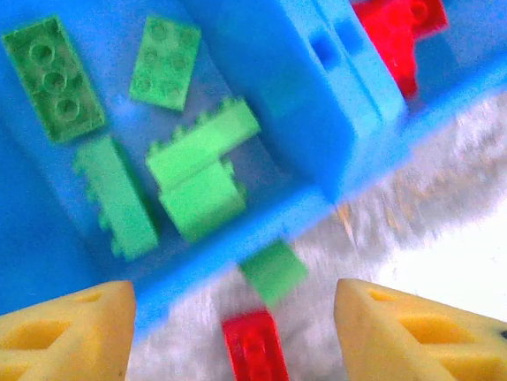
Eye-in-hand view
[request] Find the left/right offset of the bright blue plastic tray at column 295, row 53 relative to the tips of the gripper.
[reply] 0.022 metres to the right
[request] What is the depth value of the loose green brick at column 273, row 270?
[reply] 0.199 metres
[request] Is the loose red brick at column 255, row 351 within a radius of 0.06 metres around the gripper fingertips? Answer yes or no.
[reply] no
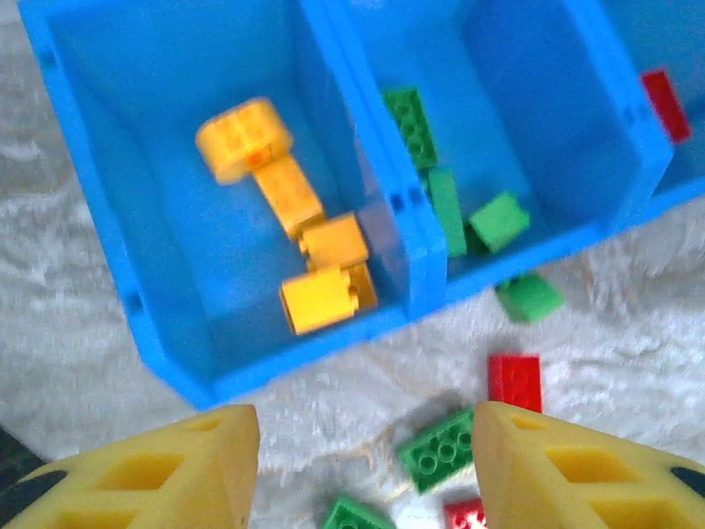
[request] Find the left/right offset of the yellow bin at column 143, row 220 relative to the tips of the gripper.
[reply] 0.133 metres to the left
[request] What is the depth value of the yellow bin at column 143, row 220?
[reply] 0.259 metres
